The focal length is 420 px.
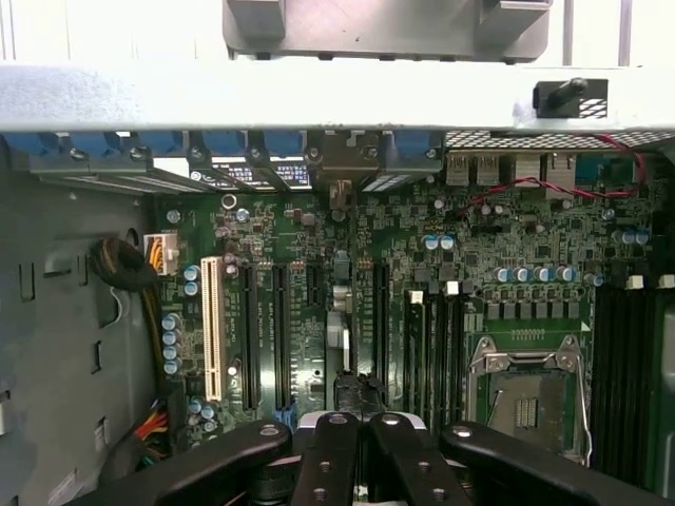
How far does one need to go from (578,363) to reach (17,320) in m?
0.298

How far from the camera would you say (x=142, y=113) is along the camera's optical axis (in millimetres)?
101

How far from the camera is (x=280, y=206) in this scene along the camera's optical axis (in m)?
0.253

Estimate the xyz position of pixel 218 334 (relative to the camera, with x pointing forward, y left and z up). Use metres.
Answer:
(0.246, 0.070, -0.046)

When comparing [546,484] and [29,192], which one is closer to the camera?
[546,484]

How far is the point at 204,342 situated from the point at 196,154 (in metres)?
0.137

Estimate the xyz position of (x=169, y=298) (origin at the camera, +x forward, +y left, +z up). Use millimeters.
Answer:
(255, 103, -25)

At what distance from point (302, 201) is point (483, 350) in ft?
0.487

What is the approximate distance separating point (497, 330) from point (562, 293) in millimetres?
48

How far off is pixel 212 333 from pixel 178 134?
142mm

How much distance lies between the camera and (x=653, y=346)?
0.878 ft

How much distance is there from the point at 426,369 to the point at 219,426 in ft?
0.446

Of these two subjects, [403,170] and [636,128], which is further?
[403,170]

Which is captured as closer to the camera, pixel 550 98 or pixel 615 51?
pixel 550 98

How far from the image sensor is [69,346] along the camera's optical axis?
0.579 ft

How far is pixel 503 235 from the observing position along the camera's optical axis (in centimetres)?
25.9

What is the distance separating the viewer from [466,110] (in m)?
0.104

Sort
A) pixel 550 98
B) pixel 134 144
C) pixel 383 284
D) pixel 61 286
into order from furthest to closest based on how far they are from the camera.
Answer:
pixel 383 284, pixel 61 286, pixel 134 144, pixel 550 98

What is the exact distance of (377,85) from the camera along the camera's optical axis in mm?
103

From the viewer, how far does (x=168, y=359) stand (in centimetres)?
25.2

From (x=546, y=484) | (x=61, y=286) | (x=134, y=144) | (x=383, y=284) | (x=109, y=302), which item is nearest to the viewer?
(x=546, y=484)

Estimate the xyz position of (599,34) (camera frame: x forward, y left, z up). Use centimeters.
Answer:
(27.2, -17.4, 14.9)

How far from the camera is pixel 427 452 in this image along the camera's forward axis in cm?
9.0
